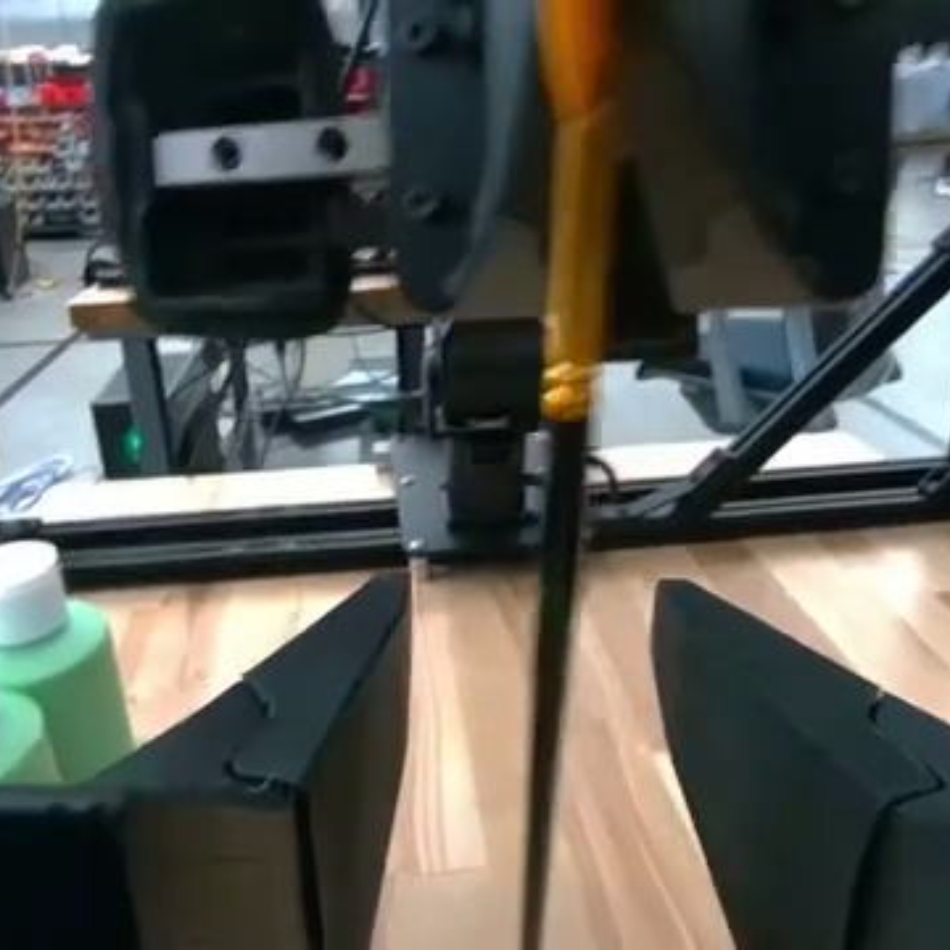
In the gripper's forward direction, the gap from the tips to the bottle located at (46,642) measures 0.14 m.
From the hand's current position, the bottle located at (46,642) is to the left.
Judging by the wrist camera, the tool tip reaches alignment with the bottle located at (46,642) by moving down.
